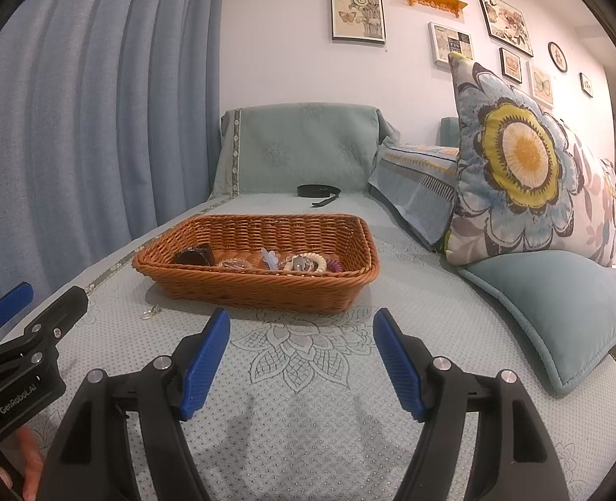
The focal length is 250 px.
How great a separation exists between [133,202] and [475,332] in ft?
3.032

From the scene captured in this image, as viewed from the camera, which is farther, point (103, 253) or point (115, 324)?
point (103, 253)

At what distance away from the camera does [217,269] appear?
9.26 inches

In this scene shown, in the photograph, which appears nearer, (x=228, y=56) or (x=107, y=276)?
(x=107, y=276)

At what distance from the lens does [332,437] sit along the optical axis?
0.135 metres

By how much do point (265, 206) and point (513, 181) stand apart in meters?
0.712

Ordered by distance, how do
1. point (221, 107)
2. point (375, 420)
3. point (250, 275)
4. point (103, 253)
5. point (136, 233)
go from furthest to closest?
point (221, 107) → point (136, 233) → point (103, 253) → point (250, 275) → point (375, 420)

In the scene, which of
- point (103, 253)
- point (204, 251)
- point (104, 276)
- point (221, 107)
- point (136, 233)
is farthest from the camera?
point (221, 107)

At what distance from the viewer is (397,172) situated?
2.635 feet

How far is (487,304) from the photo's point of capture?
0.288 metres

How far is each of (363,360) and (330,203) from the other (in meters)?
0.664

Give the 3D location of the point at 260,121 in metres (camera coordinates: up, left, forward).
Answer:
(0.627, 0.230, 1.095)

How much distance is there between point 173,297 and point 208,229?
0.154 metres

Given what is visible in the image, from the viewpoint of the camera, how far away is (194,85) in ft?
3.019

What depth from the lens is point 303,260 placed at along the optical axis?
0.303 meters

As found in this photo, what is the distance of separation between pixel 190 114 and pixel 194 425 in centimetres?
121.3

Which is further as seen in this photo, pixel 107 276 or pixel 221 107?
pixel 221 107

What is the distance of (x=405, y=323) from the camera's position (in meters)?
0.252

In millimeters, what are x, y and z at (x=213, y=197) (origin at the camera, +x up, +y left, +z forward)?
(257, 457, 1133)

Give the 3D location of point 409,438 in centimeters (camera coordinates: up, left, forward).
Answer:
(-13.0, -7.1, 12.7)

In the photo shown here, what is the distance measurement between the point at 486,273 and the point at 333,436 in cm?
32.2

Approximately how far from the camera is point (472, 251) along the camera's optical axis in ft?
1.102

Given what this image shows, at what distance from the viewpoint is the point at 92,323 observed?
0.223m
